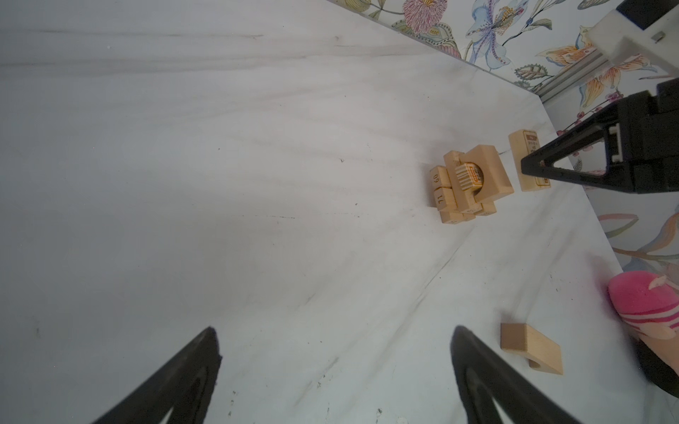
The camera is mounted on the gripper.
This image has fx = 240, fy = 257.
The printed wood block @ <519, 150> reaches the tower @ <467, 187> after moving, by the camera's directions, 39 millimeters to the left, 35 millimeters down and 29 millimeters forward.
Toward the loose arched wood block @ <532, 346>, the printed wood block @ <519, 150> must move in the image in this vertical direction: down.
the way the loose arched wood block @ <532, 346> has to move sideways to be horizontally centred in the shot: left.
